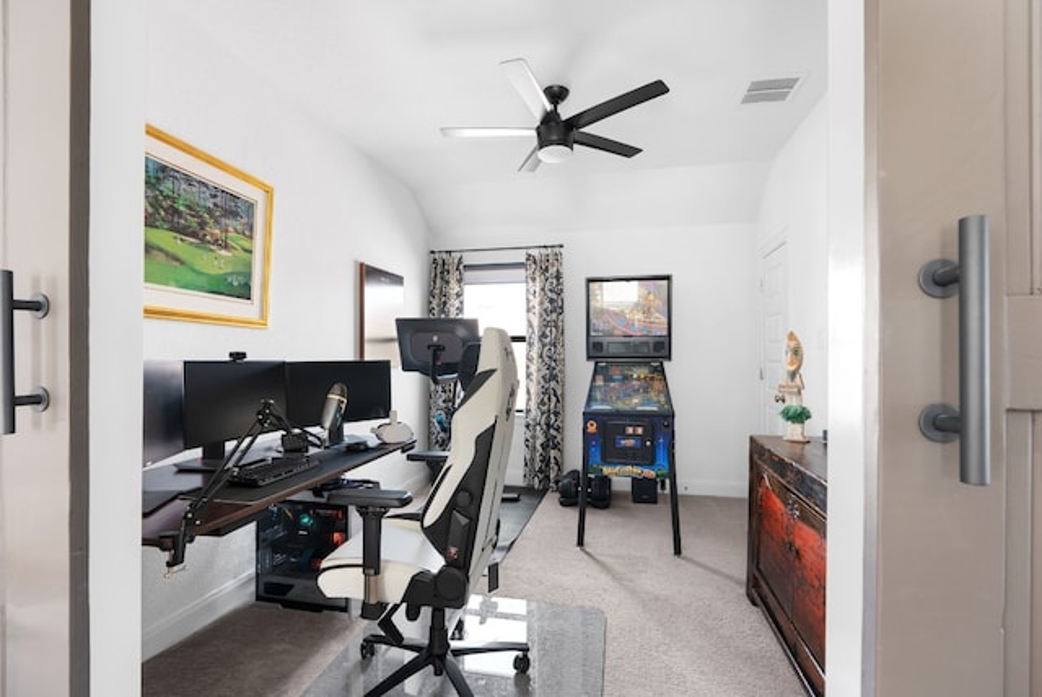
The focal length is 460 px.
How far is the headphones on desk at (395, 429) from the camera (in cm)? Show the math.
Opposite edges: (389, 412), (414, 440)
True span across the line of sight ≈ 20.2 cm
Apparent span = √((414 − 389)² + (440 − 412)²) = 38 px
Depth = focal length × true span ÷ apparent span = 460 × 20.2 ÷ 38 = 244.5 cm
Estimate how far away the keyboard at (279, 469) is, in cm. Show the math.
Opposite edges: (229, 484), (316, 457)
True span across the line of sight ≈ 37.1 cm
Apparent span = √((316 − 229)² + (484 − 457)²) = 91 px
Depth = focal length × true span ÷ apparent span = 460 × 37.1 ÷ 91 = 187.5 cm
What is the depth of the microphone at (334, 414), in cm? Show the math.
Opposite edges: (337, 383), (330, 446)
True span across the line of sight ≈ 26.1 cm
Apparent span = √((337 − 330)² + (446 − 383)²) = 63 px
Depth = focal length × true span ÷ apparent span = 460 × 26.1 ÷ 63 = 190.6 cm
